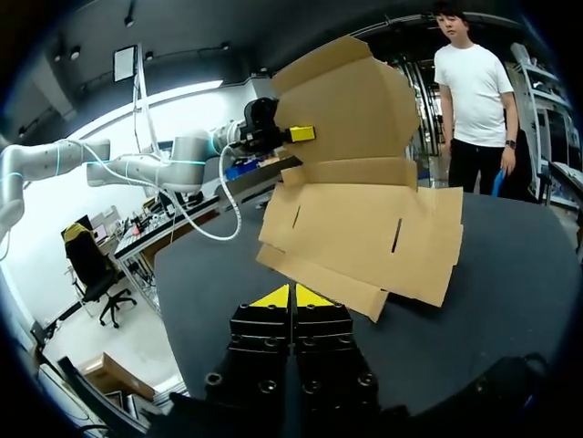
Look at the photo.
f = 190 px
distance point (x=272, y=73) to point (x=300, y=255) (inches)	173.2
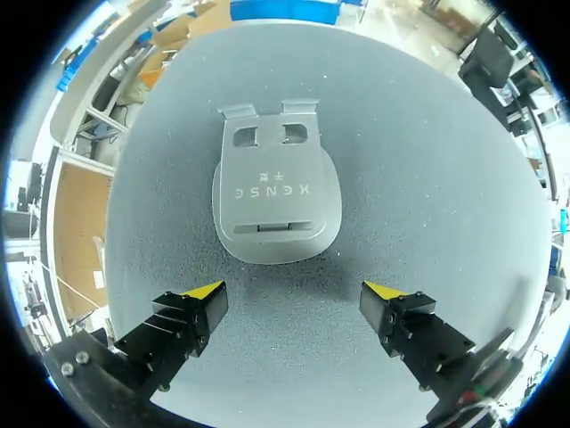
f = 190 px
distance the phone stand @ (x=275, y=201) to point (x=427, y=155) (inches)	5.4
